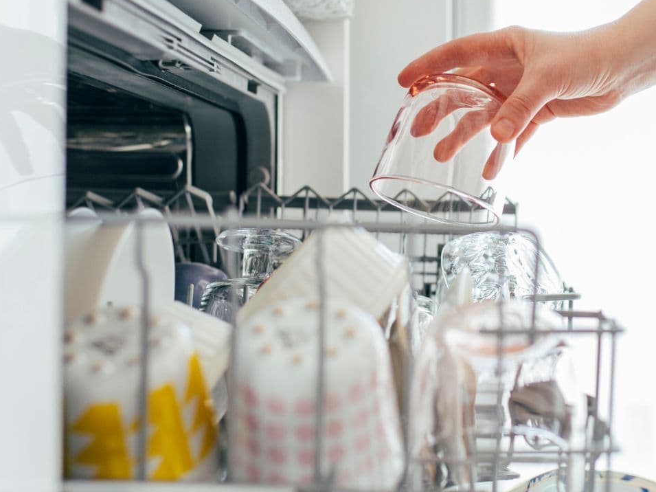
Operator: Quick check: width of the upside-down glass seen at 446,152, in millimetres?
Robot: approximately 90 mm
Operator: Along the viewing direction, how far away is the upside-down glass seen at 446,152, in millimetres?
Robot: approximately 590 mm
